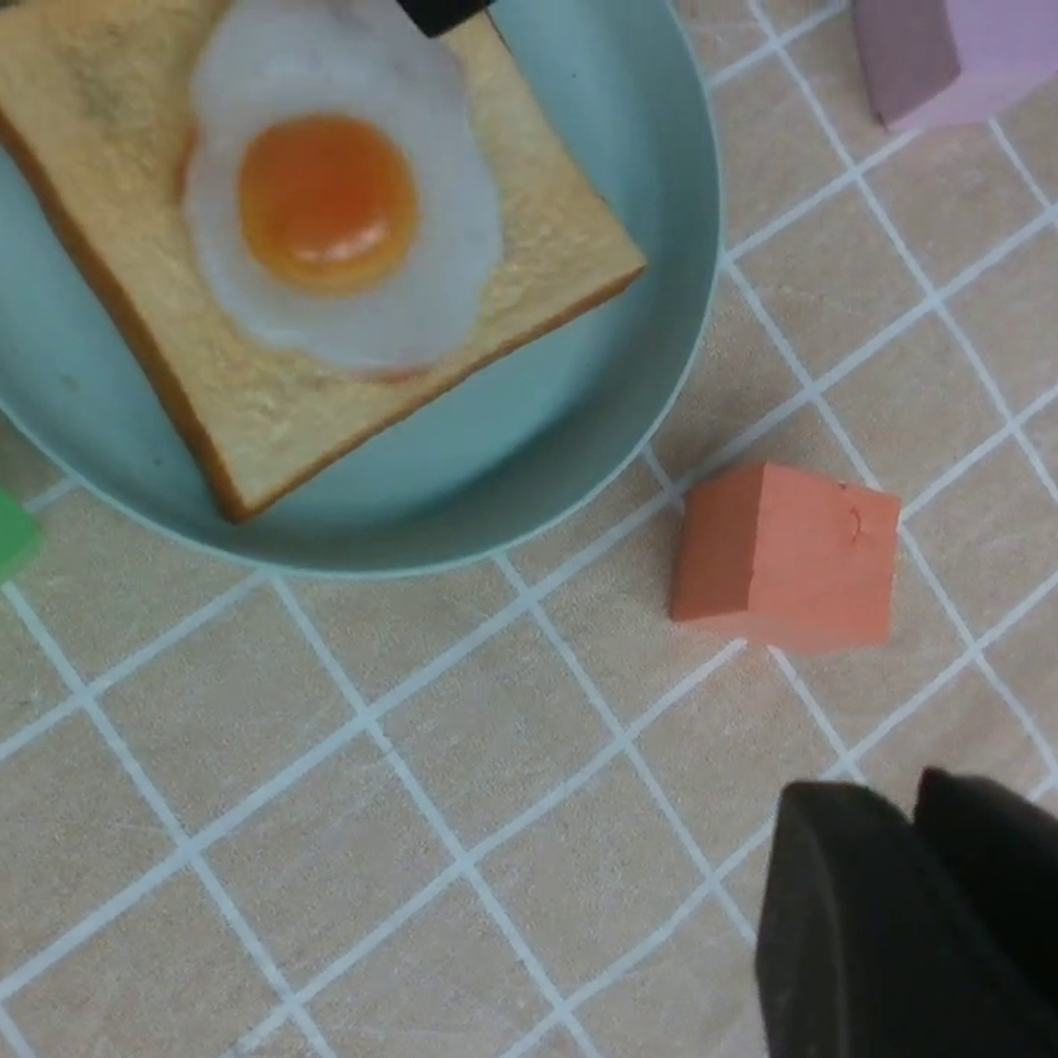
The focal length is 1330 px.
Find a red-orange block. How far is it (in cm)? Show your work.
Location: (786, 551)
Edges: (681, 540), (892, 577)
Apparent span = √((892 - 681)² + (577 - 540)²) = 214 px
Actual span ≈ 4.8 cm
Depth = focal length × actual span / apparent span = 1330 × 4.8 / 214 = 29.8 cm
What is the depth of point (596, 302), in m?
0.319
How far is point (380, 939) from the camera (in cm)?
29.4
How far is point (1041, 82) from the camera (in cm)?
34.4
